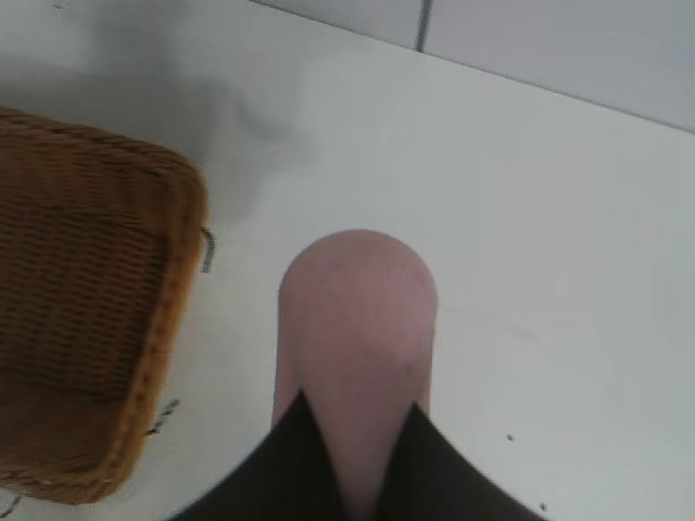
How far away does the point at <353, 174> sit from the point where this was shot (mm)? Tell me briefly. 404 mm, roughly.
How far away does the point at <17, 225> sit from the point where this was shot (mm)? Tell me briefly. 380 mm, roughly.
How far away does the point at <554, 38> sit from the point where this was shot (mm)? Tell me briefly. 393 mm, roughly.
How far away does the point at <331, 432> sit from the point where this was shot (mm)? Tell me briefly. 86 mm, roughly.
